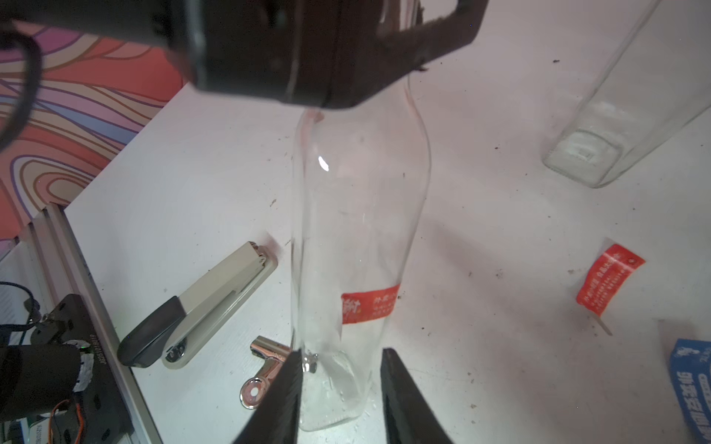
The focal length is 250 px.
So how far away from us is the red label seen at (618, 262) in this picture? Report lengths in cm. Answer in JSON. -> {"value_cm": 19.7}
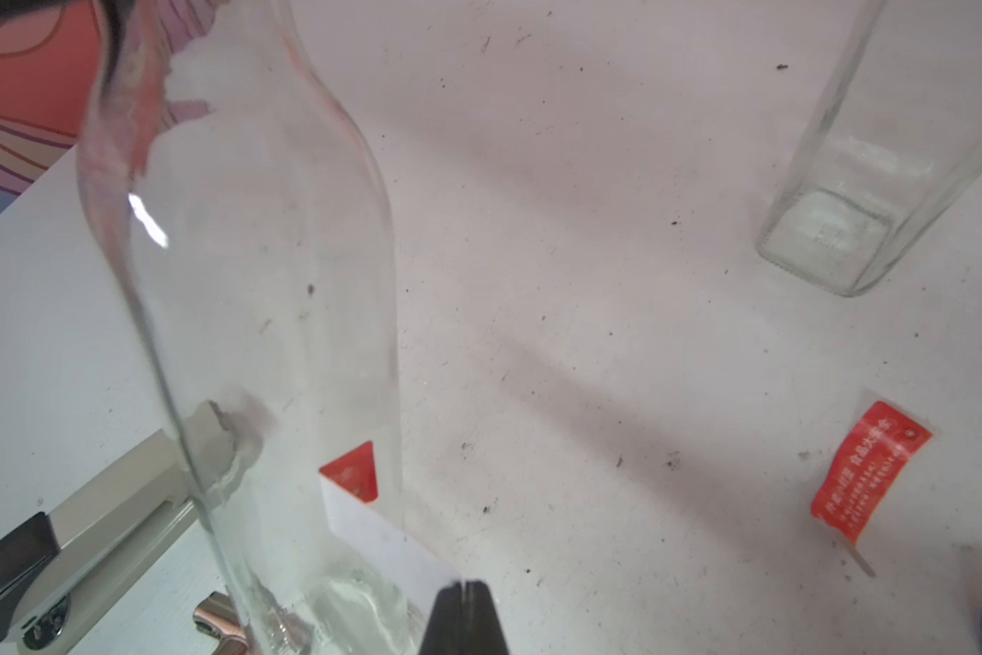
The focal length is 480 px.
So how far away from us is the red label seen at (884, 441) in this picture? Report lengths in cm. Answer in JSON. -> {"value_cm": 19.9}
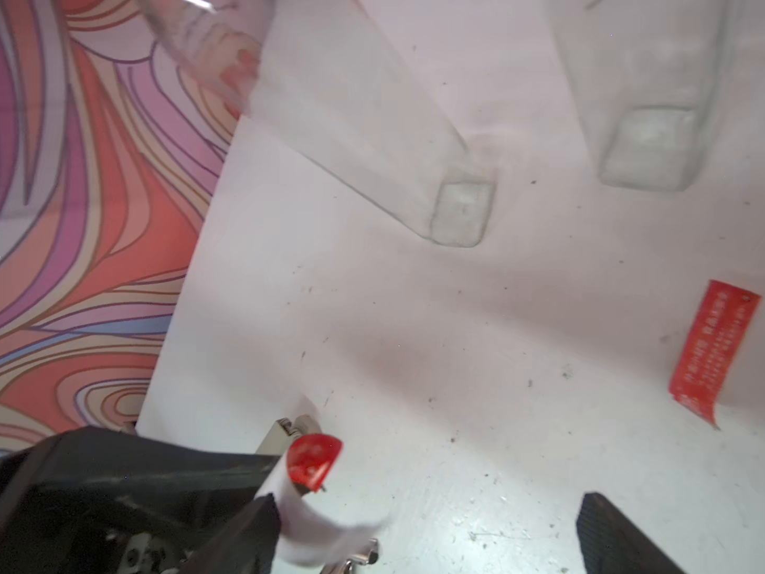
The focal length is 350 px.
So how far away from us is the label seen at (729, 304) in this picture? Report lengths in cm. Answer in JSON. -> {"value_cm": 17.6}
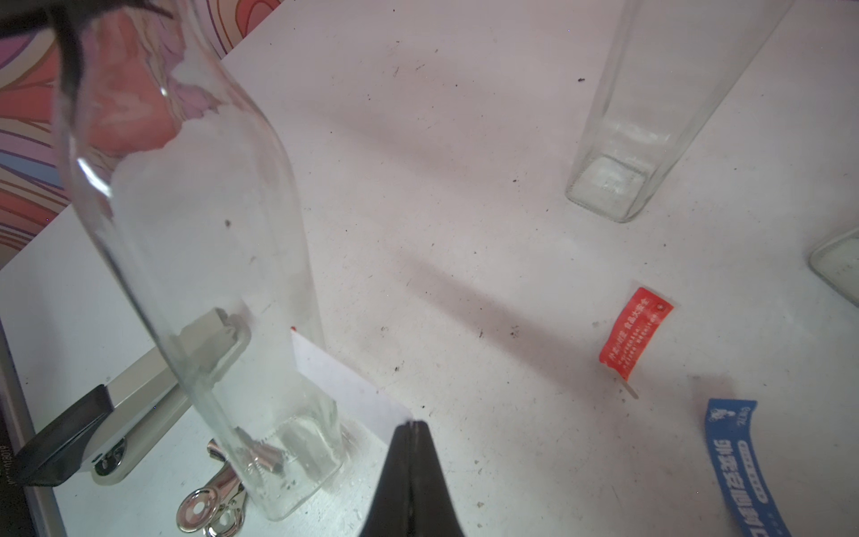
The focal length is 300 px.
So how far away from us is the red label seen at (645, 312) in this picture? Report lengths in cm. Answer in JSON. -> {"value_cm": 19.8}
